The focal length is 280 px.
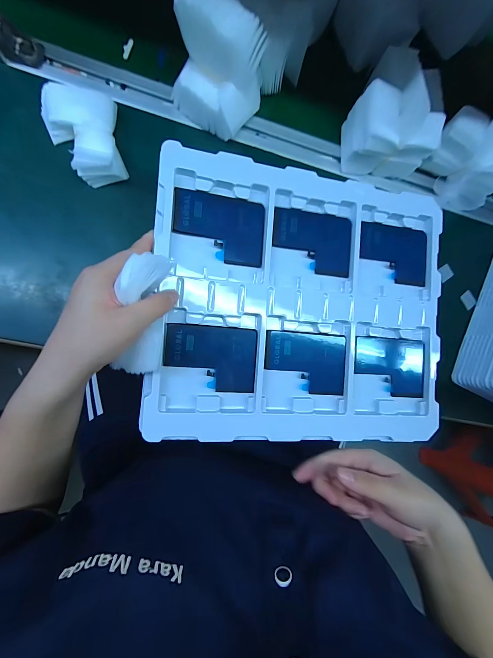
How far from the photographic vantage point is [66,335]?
21.4 cm

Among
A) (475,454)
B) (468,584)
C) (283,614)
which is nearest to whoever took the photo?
(283,614)

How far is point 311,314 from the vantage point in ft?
0.959

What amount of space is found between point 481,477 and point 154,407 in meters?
1.281

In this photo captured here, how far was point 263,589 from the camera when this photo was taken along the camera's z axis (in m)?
0.174

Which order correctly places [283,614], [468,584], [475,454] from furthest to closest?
[475,454], [468,584], [283,614]

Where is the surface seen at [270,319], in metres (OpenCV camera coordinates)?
(0.025, -0.010, 0.287)

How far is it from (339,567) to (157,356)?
22.2cm

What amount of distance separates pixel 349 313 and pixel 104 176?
314 millimetres

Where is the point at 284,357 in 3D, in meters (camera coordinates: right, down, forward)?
(0.041, 0.030, 0.293)

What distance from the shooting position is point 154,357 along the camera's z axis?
0.851 feet

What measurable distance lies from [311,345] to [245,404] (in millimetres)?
95

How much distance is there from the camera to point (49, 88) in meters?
0.294

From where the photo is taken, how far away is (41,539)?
18.4cm

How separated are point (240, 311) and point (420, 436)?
0.249m

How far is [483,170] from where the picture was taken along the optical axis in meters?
0.335

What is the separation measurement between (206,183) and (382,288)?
22.1 cm

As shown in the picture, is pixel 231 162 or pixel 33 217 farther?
pixel 33 217

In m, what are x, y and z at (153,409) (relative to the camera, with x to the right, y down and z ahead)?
(-0.087, 0.076, 0.260)

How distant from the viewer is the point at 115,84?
0.335 m

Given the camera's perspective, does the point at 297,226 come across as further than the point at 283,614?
Yes

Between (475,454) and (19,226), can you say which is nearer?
(19,226)

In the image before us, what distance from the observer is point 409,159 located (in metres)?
0.352
